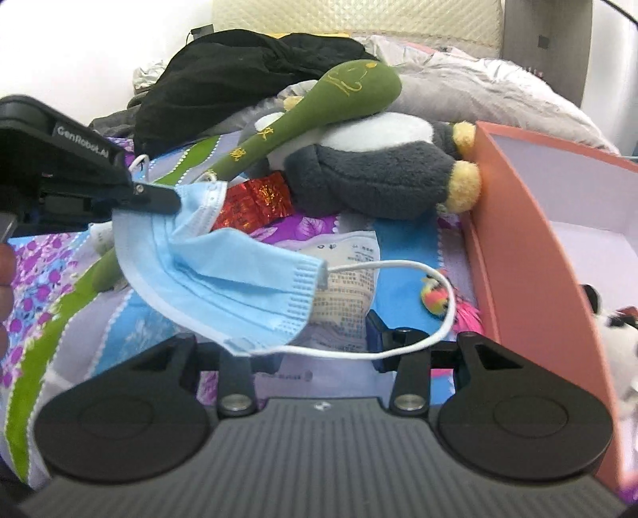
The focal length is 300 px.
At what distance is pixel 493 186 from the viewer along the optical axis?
22.1 centimetres

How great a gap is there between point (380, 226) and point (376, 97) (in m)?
0.145

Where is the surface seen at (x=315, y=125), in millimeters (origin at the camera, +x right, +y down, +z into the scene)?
(-9, -133, 306)

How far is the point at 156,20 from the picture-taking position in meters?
1.306

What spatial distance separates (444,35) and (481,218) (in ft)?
5.682

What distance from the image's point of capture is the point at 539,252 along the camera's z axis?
5.38 inches

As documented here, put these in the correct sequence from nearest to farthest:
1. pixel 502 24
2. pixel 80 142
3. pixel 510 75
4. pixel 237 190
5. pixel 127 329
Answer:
pixel 80 142, pixel 127 329, pixel 237 190, pixel 510 75, pixel 502 24

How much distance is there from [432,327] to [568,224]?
28.2cm

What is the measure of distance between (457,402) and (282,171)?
0.314 metres

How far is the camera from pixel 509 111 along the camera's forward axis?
0.473 metres

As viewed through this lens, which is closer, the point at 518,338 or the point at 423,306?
the point at 518,338

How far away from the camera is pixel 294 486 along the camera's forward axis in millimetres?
35

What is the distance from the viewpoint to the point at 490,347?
7.6 cm

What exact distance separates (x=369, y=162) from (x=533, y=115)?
52.2 centimetres

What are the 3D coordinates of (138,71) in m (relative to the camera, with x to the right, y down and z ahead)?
(-1.142, -1.084, 1.321)

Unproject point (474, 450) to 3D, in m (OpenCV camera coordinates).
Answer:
(0.027, 0.037, 0.039)

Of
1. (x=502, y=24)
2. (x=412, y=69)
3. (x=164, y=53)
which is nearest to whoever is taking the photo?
(x=412, y=69)

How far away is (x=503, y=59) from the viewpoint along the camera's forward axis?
1332mm

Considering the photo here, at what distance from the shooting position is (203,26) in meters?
1.447

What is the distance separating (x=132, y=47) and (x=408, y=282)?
2024mm

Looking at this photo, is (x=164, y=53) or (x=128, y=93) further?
(x=164, y=53)

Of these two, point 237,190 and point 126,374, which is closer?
point 126,374

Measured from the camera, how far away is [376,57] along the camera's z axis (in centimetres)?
74.8
